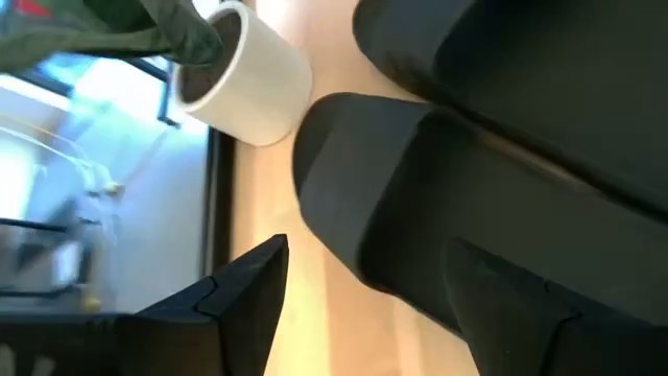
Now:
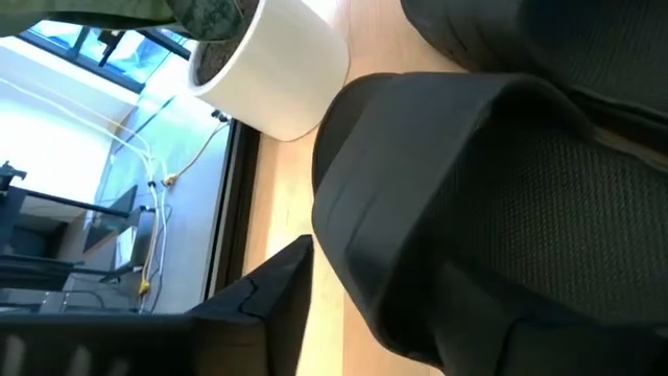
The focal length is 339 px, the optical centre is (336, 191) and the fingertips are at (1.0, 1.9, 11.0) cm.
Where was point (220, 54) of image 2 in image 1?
[204, 76]
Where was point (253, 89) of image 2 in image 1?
[237, 106]
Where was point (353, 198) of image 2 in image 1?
[329, 198]
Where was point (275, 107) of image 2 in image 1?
[252, 118]
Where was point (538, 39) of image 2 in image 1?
[450, 77]
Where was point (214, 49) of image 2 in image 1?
[198, 71]
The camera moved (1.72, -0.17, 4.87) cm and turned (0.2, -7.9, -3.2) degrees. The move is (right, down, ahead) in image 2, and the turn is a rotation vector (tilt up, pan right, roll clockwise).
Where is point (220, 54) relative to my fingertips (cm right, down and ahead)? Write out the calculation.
Match in image 1: (204, 76)
Lens distortion: small
Corrected for the turn = (204, 76) rotated by (-0.2, 7.9, 3.2) degrees = (262, 76)
Shift in x = 262 − 220 = 42 px
Pixels from centre = 262 − 336 = -74 px
Depth = (focal length × move right − pixels from centre × move ahead) / shift = (339 × 1.72 − (-74) × 4.87) / 42 = (583.08 − (-360.38)) / 42 = 943.46 / 42 = 22.5 cm
Right of the camera = (x − centre x) × depth / focal length = (220 − 336) × 22.5 / 339 = -7.7 cm
Down from the camera = (y − centre y) × depth / focal length = (54 − 191) × 22.5 / 339 = -9.1 cm
Offset = (right, down, depth) − fingertips = (-7.7, -9.1, 22.5) − (1.0, 1.9, 11.0) = (-8.7, -11.0, 11.5) cm
Between the fingers? no
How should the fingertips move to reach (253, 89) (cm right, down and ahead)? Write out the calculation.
Match in image 1: (237, 106)
Lens distortion: small
Corrected for the turn = (237, 106) rotated by (-0.2, 7.9, 3.2) degrees = (291, 106)
Shift in x = 291 − 253 = 38 px
Pixels from centre = 291 − 336 = -45 px
Depth = (focal length × move right − pixels from centre × move ahead) / shift = (339 × 1.72 − (-45) × 4.87) / 38 = (583.08 − (-219.15)) / 38 = 802.23 / 38 = 21.1 cm
Right of the camera = (x − centre x) × depth / focal length = (253 − 336) × 21.1 / 339 = -5.2 cm
Down from the camera = (y − centre y) × depth / focal length = (89 − 191) × 21.1 / 339 = -6.3 cm
Offset = (right, down, depth) − fingertips = (-5.2, -6.3, 21.1) − (1.0, 1.9, 11.0) = (-6.2, -8.2, 10.1) cm
Between the fingers? no
